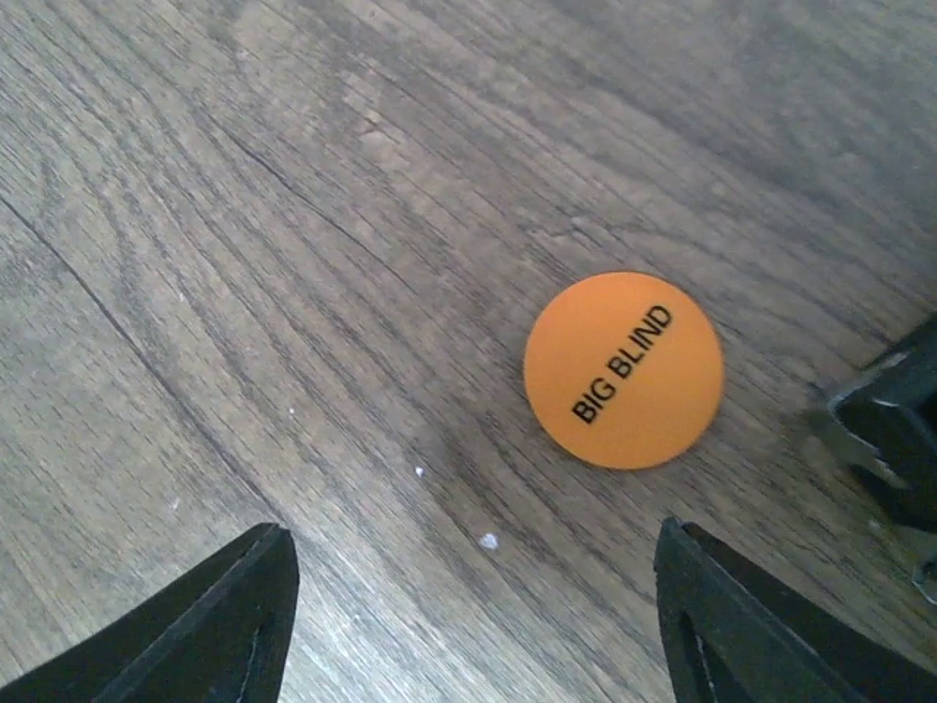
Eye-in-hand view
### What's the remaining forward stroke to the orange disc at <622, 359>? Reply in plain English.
The orange disc at <622, 359> lies ahead of the gripper tips, along the gripper axis, by 5.6cm.

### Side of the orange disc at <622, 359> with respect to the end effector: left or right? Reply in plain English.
For alignment with the orange disc at <622, 359>, the direction of travel is right.

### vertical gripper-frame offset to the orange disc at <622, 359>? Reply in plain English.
Looking through the wrist camera, the vertical separation between the gripper's forward line and the orange disc at <622, 359> is 1.0cm up.

